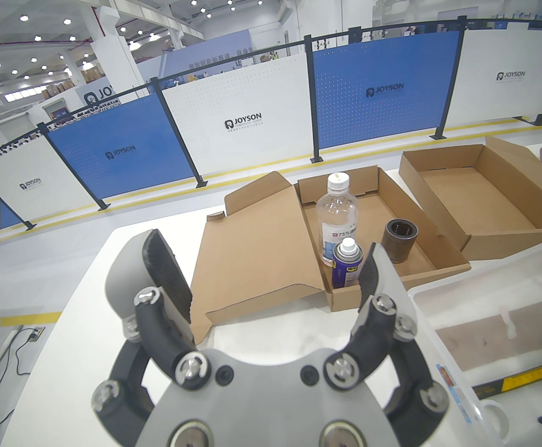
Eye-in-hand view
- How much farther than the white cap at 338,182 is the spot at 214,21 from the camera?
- The spot at 214,21 sits 1.75 m further back.
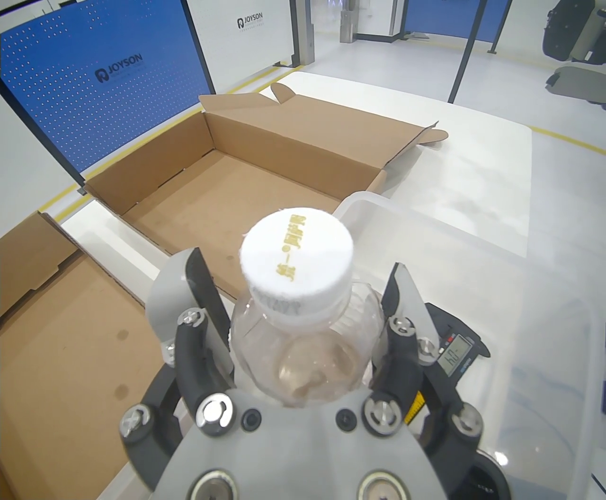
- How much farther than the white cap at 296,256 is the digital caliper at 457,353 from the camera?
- The digital caliper at 457,353 sits 0.12 m further back.
